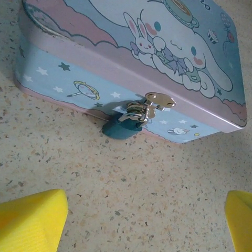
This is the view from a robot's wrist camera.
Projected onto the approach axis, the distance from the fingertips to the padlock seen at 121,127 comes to 7.2 cm.
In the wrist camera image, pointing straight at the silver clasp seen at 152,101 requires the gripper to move up.
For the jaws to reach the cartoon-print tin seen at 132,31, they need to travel 0.8 cm to the left, 6.8 cm up and 6.5 cm forward.
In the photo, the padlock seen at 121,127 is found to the left of the gripper.
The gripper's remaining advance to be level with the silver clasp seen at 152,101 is 6.0 cm.
